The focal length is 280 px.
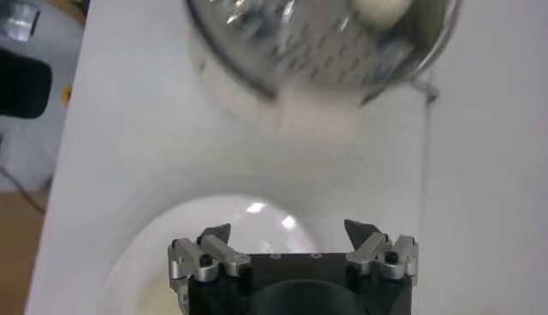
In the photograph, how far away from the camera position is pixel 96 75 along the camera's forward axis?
1.297ft

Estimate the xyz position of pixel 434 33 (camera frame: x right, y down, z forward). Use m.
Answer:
(0.181, -0.147, 0.319)

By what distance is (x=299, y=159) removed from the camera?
1.552 ft

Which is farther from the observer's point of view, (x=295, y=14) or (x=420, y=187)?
(x=420, y=187)

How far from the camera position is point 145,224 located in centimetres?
39.7

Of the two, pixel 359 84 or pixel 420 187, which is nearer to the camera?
pixel 359 84

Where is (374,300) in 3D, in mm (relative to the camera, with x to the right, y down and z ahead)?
(47, 66, 135)

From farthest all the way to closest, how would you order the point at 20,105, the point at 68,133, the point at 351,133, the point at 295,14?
1. the point at 20,105
2. the point at 351,133
3. the point at 68,133
4. the point at 295,14

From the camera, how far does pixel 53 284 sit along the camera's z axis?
360mm

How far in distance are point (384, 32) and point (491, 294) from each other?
22.35 inches

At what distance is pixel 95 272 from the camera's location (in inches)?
14.73

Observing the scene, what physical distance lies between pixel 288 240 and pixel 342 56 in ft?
0.892

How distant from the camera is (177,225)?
1.291ft

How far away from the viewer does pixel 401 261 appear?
0.153 metres

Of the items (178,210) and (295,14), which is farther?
(178,210)

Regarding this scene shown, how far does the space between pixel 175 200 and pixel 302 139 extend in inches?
8.84

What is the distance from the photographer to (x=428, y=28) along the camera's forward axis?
1.080ft

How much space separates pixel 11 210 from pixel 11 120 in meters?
0.287

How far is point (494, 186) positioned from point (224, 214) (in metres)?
0.569

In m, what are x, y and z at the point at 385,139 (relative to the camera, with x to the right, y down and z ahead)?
(0.205, -0.044, 0.526)

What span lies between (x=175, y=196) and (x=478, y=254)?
59.1cm

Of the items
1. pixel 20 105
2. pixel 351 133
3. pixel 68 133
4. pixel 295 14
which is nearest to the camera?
pixel 295 14

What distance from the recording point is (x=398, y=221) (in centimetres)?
51.9
